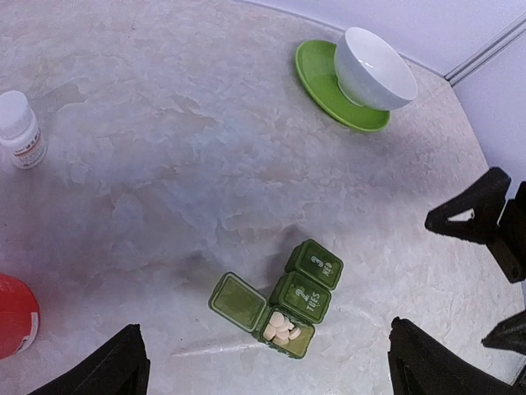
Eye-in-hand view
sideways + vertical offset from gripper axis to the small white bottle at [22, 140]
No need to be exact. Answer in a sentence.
Move the gripper 159 mm left and 59 mm up.

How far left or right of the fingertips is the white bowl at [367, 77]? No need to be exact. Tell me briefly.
Close to 112 mm right.

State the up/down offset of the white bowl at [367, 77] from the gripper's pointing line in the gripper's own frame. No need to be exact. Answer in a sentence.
Shift 79 mm up to line up.

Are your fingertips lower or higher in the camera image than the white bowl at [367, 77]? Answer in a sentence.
In the camera image, the fingertips appear lower than the white bowl at [367, 77].

